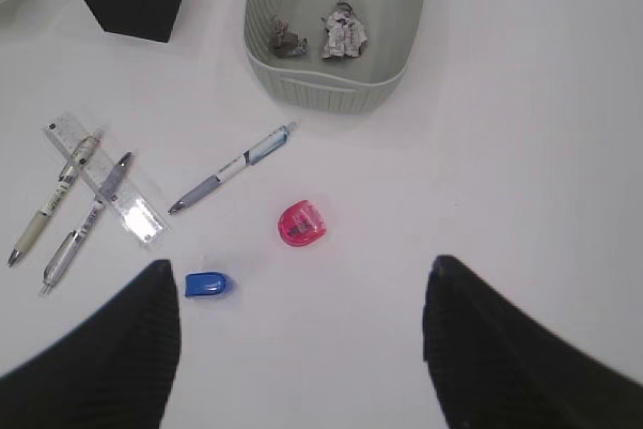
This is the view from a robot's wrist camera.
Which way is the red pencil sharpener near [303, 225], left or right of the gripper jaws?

right

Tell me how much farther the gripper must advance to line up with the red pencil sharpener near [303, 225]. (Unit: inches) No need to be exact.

12

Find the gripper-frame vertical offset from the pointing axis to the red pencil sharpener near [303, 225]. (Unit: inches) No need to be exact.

7 down

